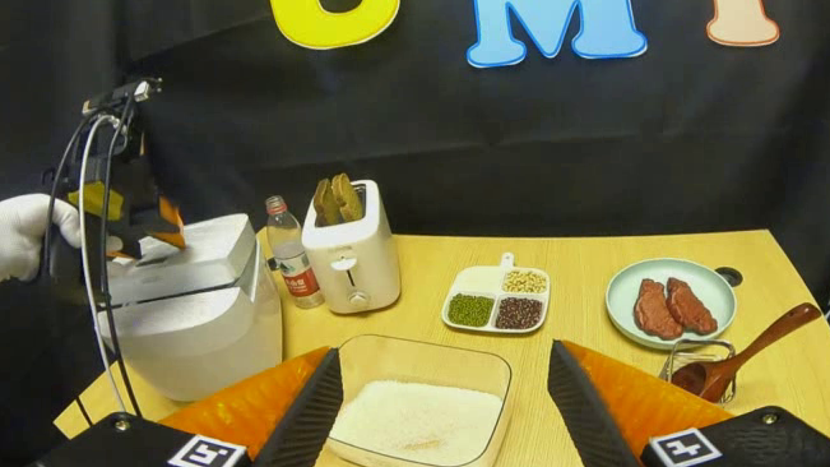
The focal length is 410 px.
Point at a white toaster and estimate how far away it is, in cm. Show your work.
Pixel: (351, 248)
Opposite edges: (311, 259), (392, 237)
Span in the image = sqrt((392 - 311)**2 + (259 - 237)**2) = 84 px
Physical span ~ 12.1 cm
Distance from the camera = focal length * physical span / span in the image = 410 * 12.1 / 84 = 59.1 cm
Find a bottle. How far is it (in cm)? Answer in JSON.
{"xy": [282, 222], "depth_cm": 56.0}
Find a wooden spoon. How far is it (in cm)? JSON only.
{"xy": [701, 379], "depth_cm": 30.0}
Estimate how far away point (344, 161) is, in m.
0.86
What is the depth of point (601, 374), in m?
0.11
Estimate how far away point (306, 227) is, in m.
0.57
